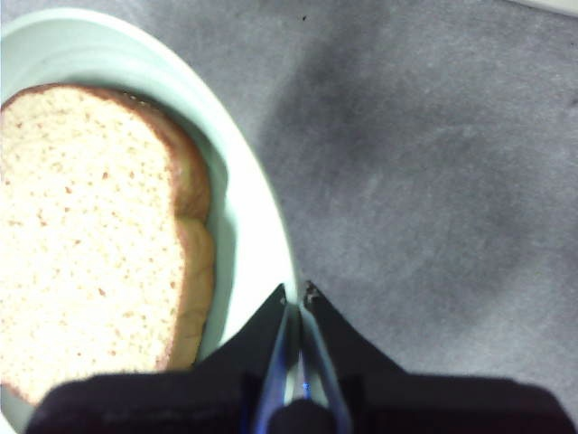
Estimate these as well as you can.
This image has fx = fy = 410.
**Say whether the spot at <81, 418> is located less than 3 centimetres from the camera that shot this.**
No

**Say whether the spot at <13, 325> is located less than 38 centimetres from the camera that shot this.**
Yes

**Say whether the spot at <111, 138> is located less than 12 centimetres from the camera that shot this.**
No

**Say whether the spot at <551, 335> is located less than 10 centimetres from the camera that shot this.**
No

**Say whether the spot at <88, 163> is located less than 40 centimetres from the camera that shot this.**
Yes

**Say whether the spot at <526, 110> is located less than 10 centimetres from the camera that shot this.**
No

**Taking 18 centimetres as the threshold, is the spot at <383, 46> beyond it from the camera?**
Yes

